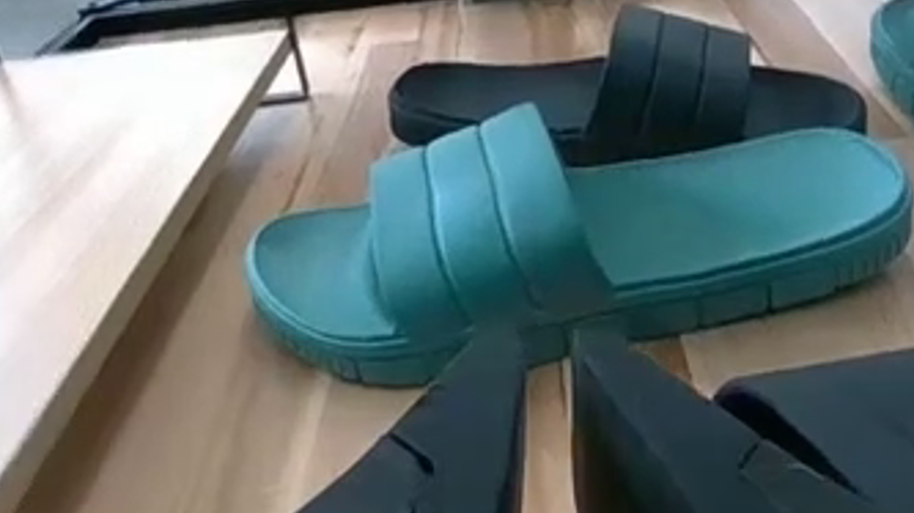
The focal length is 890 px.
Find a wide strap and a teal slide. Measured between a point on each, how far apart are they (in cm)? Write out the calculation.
Wide strap: at (481, 253), depth ≈ 30.8 cm
Teal slide: at (676, 245), depth ≈ 32.9 cm
Gap in the image plane ≈ 7.2 cm
Depth gap = 32.9 − 30.8 = 2.1 cm
Distance = √(gap in the image plane² + depth gap²) = √(7.2² + 2.1²) = 7.5 cm
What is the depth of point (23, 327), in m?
0.310
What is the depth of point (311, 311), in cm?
33.4
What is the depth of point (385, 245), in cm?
32.4
